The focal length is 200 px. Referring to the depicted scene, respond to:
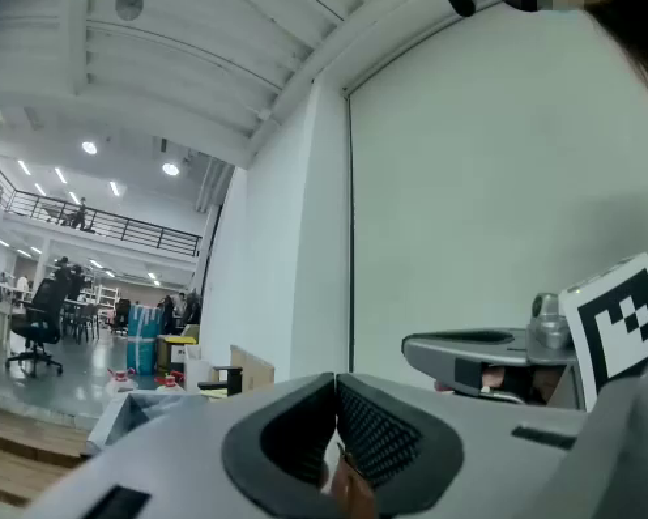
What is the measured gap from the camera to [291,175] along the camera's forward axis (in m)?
0.984

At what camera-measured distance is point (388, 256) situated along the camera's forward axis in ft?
2.082

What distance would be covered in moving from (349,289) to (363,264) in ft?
0.359

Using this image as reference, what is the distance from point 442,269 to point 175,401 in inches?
44.43

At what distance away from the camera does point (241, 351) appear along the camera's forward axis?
880 millimetres

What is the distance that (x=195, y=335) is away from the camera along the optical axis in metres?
2.633

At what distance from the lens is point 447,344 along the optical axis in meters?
0.130

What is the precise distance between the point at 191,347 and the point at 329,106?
9.106 ft

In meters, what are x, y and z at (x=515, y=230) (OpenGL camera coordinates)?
(0.458, 0.081, -0.357)

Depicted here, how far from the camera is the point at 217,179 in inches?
220.23

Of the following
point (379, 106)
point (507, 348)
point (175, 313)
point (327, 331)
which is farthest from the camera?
point (175, 313)

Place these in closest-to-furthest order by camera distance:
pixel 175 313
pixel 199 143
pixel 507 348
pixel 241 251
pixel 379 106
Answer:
pixel 507 348
pixel 379 106
pixel 241 251
pixel 199 143
pixel 175 313

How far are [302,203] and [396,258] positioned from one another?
37.8 centimetres

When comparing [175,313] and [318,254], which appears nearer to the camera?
[318,254]

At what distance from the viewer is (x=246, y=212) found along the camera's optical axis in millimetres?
1542

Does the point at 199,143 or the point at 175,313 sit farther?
the point at 175,313

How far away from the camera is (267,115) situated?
1420 millimetres

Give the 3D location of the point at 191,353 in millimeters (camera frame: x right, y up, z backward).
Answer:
(-1651, -1122, -2016)

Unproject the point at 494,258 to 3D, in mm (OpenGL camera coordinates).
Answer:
(412, 12, -385)

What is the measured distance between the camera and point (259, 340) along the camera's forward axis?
0.779 metres

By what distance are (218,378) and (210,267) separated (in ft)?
5.395

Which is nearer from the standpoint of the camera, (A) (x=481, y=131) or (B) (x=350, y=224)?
(A) (x=481, y=131)

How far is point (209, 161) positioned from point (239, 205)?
182.80 inches
